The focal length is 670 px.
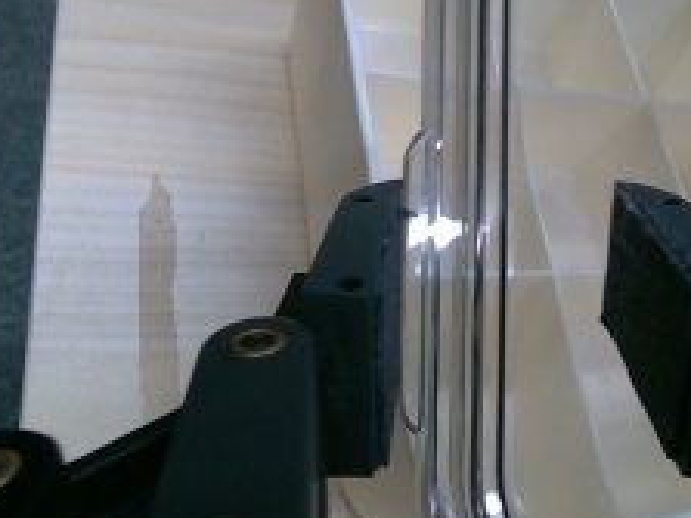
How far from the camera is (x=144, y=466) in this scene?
71mm

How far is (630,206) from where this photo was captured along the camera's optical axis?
0.095 meters

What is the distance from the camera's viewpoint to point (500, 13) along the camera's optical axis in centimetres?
10.1

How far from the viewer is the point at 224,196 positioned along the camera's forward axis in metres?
0.220

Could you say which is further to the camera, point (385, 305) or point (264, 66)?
point (264, 66)

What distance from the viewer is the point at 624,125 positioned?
8.95 inches

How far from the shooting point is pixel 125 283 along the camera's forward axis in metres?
0.202

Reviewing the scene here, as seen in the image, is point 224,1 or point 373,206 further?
point 224,1

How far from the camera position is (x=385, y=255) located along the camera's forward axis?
0.282 feet

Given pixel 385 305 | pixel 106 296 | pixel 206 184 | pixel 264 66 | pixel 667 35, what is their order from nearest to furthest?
1. pixel 385 305
2. pixel 106 296
3. pixel 206 184
4. pixel 264 66
5. pixel 667 35

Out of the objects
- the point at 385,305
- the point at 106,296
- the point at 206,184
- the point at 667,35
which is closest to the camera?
the point at 385,305

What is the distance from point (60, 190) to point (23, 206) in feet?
2.176

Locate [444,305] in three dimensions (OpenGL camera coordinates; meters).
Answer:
(0.014, -0.007, -0.094)

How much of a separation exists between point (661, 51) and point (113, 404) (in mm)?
254

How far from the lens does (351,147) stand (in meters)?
0.168

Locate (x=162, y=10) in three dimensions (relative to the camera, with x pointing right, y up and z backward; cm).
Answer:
(-6.2, 8.5, -24.1)

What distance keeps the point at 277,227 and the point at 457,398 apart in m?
0.137

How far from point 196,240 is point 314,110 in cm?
5.3

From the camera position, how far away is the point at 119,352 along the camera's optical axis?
0.637 ft

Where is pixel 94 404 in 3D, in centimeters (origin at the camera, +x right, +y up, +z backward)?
(-6.3, -3.7, -18.8)

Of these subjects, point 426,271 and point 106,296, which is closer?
point 426,271

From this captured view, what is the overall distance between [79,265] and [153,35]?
85 millimetres

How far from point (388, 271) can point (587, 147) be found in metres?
0.180
